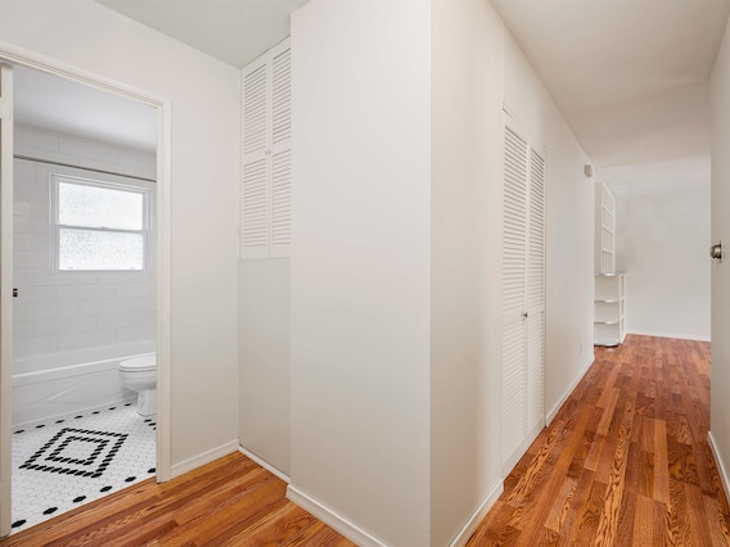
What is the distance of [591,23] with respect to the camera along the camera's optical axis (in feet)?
6.38

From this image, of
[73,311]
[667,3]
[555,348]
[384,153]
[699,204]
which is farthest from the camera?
[699,204]

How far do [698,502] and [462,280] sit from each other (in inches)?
69.0

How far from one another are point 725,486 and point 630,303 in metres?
5.58

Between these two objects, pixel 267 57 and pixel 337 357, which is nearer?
pixel 337 357

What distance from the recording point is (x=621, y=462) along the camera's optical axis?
2.20 meters

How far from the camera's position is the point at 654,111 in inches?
121

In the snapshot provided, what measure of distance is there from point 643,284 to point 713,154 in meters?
5.05

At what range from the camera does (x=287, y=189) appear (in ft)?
6.84

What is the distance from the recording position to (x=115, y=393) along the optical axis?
132 inches

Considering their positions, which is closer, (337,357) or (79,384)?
(337,357)

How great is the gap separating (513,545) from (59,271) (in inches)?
168

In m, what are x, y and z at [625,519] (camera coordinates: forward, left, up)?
(1.71, -1.26, -1.19)

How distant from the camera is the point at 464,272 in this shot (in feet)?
5.23

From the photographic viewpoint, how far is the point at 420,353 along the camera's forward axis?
4.48 ft

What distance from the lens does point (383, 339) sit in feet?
4.88

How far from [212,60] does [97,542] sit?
106 inches

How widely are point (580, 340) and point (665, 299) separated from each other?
12.6 ft

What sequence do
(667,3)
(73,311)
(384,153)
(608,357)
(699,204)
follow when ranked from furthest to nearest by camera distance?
(699,204) → (608,357) → (73,311) → (667,3) → (384,153)

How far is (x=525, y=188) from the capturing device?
230 cm

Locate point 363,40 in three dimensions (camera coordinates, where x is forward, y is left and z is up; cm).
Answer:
(154, 1, 100)

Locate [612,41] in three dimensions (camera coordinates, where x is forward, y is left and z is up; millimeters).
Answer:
(2103, -1476, 1382)

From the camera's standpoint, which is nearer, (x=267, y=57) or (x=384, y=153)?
(x=384, y=153)
